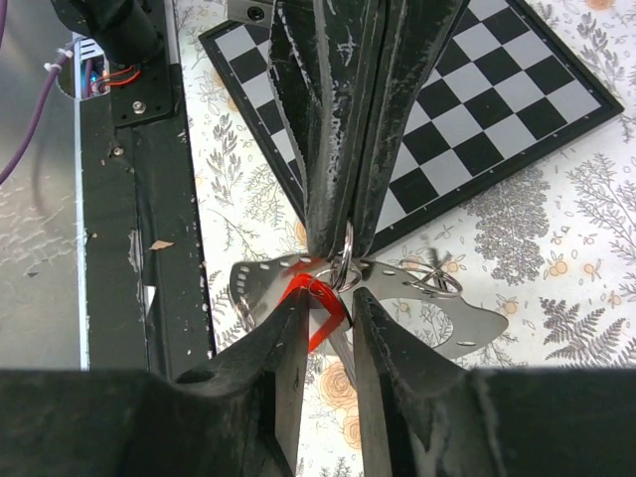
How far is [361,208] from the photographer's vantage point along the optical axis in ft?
0.380

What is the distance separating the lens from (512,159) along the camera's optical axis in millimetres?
394

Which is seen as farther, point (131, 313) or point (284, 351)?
point (131, 313)

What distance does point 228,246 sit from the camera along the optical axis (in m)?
0.429

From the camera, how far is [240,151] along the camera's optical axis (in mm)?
458

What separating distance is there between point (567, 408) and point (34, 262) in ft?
1.723

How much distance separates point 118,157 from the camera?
1.554 ft

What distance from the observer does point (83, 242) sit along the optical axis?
1.477 ft

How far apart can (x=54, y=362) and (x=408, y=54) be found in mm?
449

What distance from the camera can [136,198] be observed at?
0.458m

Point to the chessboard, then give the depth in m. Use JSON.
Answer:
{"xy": [493, 98], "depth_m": 0.413}

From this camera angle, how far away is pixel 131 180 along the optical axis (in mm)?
463

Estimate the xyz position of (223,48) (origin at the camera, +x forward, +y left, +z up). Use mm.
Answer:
(476, 104, 209)

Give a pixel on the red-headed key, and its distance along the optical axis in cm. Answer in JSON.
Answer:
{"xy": [319, 298], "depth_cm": 14.6}

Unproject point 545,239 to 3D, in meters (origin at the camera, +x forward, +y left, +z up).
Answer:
(0.388, -0.209, -0.001)

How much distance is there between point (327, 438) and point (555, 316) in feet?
0.738

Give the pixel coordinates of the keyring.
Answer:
(456, 285)

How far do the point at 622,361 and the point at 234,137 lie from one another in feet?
1.385

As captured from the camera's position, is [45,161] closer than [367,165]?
No

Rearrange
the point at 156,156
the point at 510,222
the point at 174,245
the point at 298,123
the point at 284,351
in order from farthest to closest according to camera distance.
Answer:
the point at 156,156
the point at 174,245
the point at 510,222
the point at 298,123
the point at 284,351
